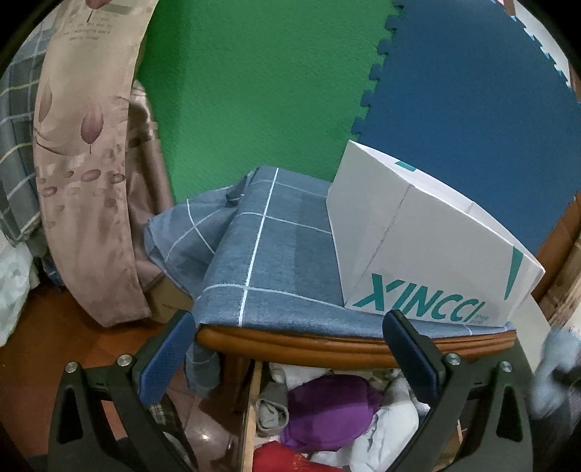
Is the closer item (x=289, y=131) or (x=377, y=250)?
(x=377, y=250)

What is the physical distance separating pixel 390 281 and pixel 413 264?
0.023 meters

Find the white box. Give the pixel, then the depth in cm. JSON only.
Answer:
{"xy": [428, 251], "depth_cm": 14.0}

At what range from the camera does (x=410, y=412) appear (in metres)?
0.234

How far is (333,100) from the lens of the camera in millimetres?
414

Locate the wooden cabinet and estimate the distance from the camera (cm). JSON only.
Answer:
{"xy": [308, 341], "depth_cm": 15.1}

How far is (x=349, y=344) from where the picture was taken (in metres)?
0.156

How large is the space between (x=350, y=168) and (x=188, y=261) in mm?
354

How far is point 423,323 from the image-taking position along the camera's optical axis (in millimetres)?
181

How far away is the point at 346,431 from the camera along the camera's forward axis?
0.670 feet

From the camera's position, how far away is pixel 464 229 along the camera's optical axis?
126 millimetres

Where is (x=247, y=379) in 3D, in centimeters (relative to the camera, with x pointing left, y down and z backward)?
(5.7, 18.5, -27.0)

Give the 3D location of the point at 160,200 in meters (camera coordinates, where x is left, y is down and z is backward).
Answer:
(0.338, -0.125, -0.509)

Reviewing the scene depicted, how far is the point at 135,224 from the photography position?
46.4 cm

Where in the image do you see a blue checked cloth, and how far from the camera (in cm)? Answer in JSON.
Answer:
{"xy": [268, 254], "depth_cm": 21.0}

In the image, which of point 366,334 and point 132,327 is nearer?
point 366,334

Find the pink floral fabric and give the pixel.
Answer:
(83, 163)

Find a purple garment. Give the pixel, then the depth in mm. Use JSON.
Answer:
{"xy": [330, 407], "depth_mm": 233}

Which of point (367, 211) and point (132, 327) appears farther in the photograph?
point (132, 327)

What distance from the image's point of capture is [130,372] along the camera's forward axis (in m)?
0.055

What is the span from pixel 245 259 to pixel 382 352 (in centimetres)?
14.3

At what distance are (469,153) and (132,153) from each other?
0.879 meters
